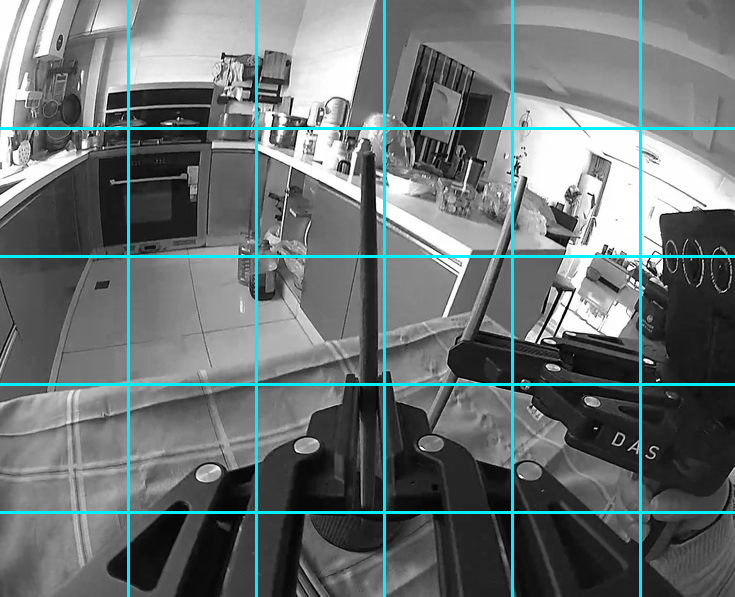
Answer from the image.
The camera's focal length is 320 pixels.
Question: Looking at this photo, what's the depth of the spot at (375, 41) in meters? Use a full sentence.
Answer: Relative to the camera, the spot at (375, 41) sits at a depth of 1.35 m.

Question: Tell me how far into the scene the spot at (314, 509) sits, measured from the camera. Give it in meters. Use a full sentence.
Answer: The estimated depth of the spot at (314, 509) from the camera is 0.07 m.

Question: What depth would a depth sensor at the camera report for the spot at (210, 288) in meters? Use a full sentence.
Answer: In this image, the depth of the spot at (210, 288) is roughly 1.77 m.

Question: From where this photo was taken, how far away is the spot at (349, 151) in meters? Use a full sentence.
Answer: The spot at (349, 151) has a depth from the camera of 1.35 m.

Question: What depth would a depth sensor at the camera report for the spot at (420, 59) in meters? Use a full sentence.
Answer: The spot at (420, 59) sits 2.78 m from the camera.

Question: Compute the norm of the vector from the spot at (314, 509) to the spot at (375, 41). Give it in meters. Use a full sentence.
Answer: In the real scene, the spot at (314, 509) and the spot at (375, 41) are separated by 1.97 m, point to point.

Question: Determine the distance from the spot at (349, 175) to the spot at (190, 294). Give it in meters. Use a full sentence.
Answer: The actual distance between the spot at (349, 175) and the spot at (190, 294) is close to 1.15 m.

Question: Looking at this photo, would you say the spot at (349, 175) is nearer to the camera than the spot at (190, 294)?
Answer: yes

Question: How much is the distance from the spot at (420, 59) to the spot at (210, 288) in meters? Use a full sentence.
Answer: Between the spot at (420, 59) and the spot at (210, 288), the distance is 3.17 m.

